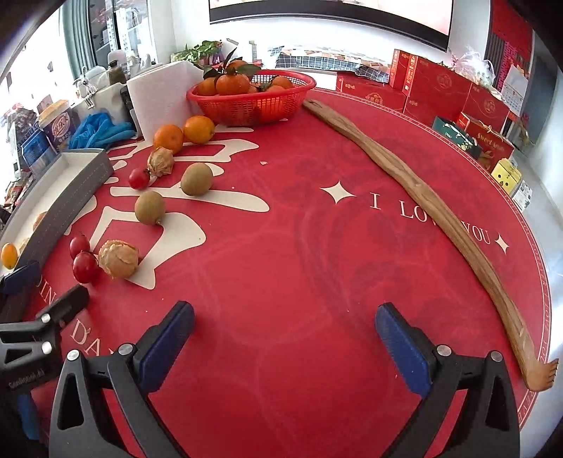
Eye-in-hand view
Query: which one closer to camera, point (244, 278) or point (419, 108)?
1) point (419, 108) 2) point (244, 278)
Result: 2) point (244, 278)
Query: which one closer to camera, point (293, 162) or point (235, 379)?
1) point (235, 379) 2) point (293, 162)
Result: 1) point (235, 379)
Query: which one closer to camera, point (329, 285) or point (217, 76)?
1) point (329, 285) 2) point (217, 76)
Result: 1) point (329, 285)
